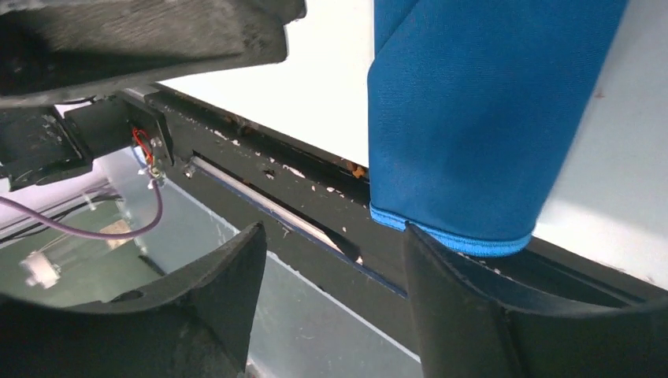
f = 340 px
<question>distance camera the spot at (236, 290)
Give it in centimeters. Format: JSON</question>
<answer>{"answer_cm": 10.1}</answer>
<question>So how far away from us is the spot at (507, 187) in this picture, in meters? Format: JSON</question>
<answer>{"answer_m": 0.141}</answer>
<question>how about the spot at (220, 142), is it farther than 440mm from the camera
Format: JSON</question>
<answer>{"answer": false}</answer>
